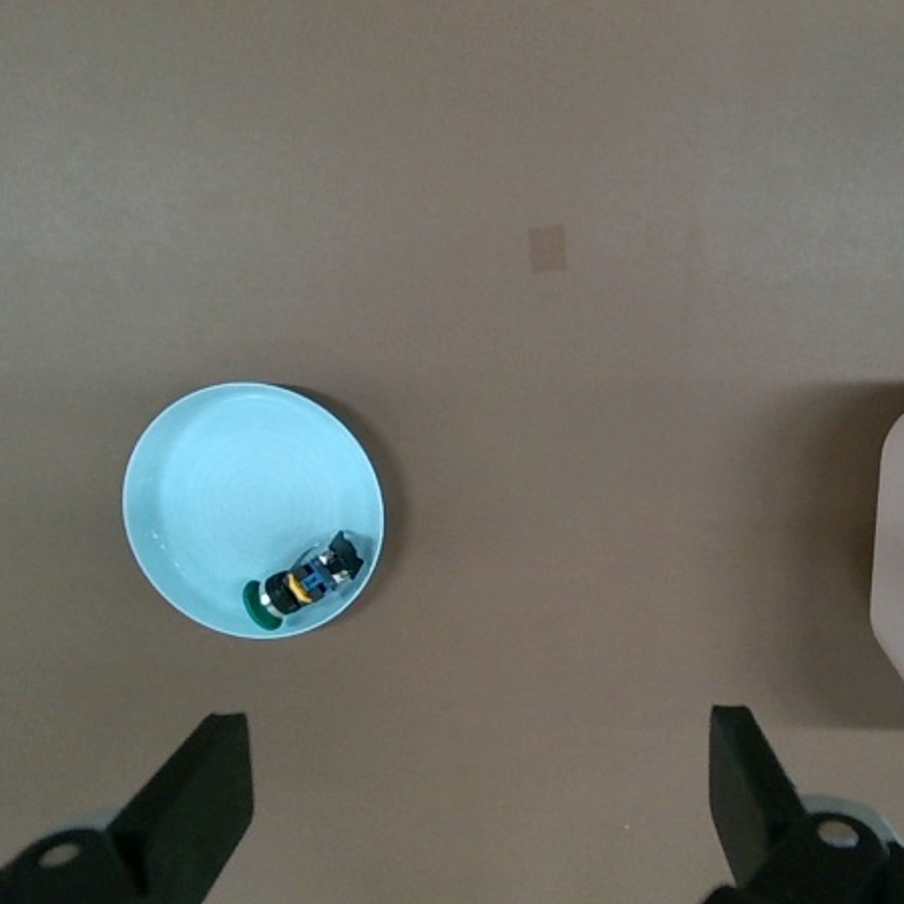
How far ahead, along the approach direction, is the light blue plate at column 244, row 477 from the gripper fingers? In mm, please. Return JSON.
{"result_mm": 392}
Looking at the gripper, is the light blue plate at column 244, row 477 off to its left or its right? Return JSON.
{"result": "left"}
